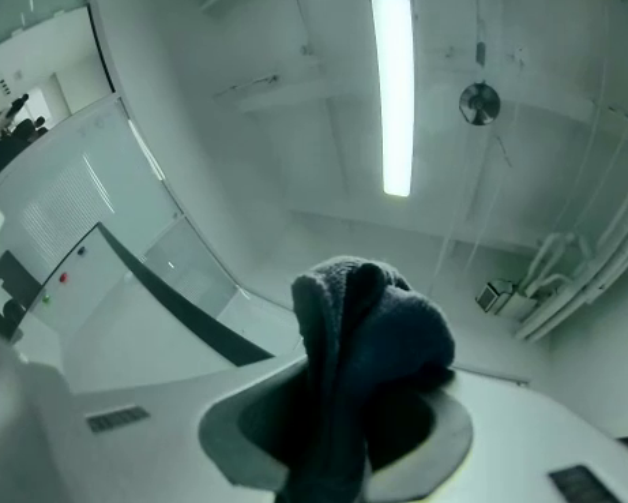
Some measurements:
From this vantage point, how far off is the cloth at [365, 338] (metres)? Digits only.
0.07

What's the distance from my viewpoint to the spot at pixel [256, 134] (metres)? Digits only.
2.44

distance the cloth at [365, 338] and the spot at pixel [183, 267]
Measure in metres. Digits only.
2.52

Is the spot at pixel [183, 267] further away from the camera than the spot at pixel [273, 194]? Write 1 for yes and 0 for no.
0

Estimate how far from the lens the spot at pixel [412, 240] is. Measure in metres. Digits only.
2.47

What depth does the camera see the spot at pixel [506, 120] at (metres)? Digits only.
1.05

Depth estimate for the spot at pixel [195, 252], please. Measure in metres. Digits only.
2.21

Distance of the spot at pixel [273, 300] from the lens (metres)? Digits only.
2.53

